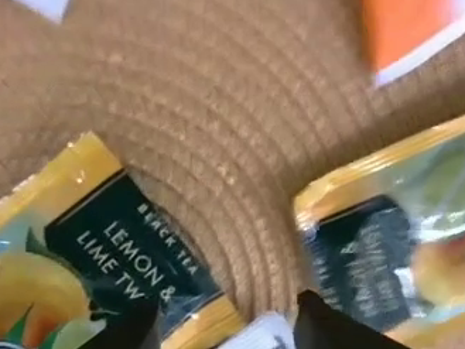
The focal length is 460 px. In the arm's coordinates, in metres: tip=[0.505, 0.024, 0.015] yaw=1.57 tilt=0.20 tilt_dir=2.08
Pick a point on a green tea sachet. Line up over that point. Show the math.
Green tea sachet: at (436, 228)
Spot straight below the gripper: (218, 291)
Error right in the picture ≈ 0.065 m
Error up in the picture ≈ 0.016 m
Picture right, in the arm's axes = (cos(yaw), sin(yaw)) = (cos(1.57), sin(1.57)) = (0.001, 1.000)
Picture up, in the arm's axes = (-sin(yaw), cos(yaw)) = (-1.000, 0.001)
Move = error right × picture right + error up × picture up = 0.065 × (0.001, 1.000) + 0.016 × (-1.000, 0.001) = (-0.016, 0.065) m
Target = tip + move = (0.505, 0.024) + (-0.016, 0.065) = (0.489, 0.089) m
Distance to move = √((-0.016)² + 0.065²) = 0.067 m
Lined up before moving (within 0.02 m)? 0.067 ≥ 0.02, so no
